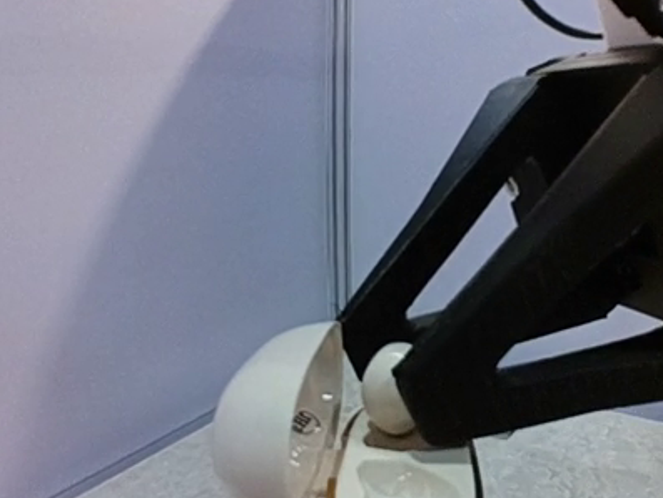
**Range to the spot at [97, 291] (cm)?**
~64.9cm

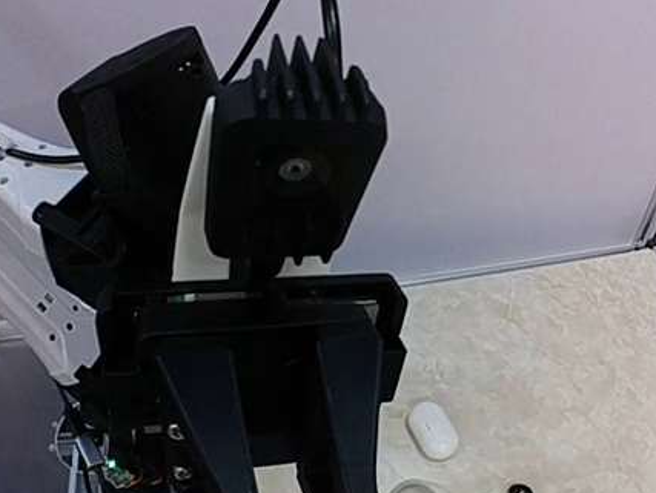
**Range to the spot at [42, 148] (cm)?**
~30.4cm

